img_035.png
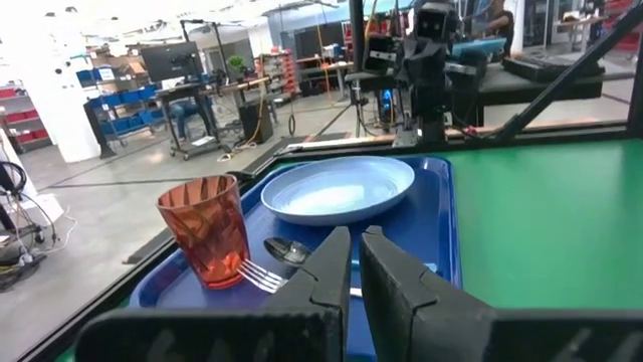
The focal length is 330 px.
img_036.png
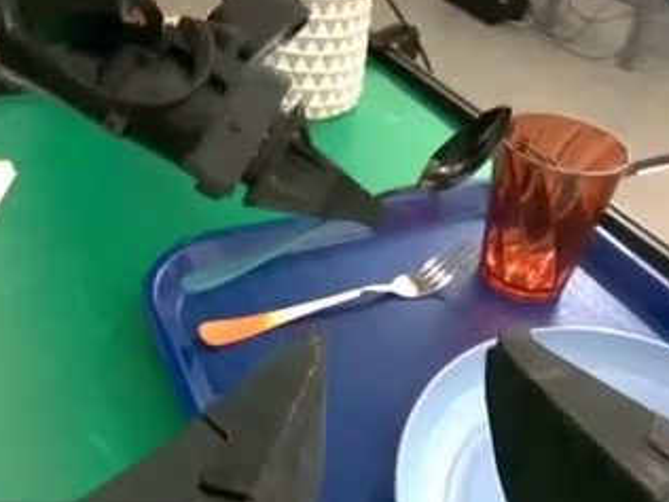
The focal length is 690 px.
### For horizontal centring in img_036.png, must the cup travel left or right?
left

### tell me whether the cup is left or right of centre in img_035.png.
left

